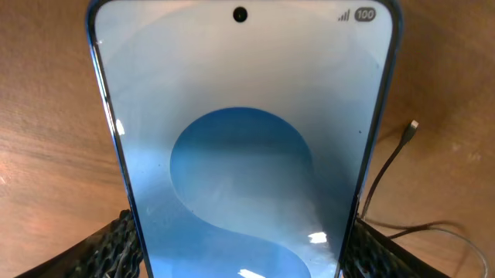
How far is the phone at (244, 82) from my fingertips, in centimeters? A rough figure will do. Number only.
6
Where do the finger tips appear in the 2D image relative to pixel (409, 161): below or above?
below
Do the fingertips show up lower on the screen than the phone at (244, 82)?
yes
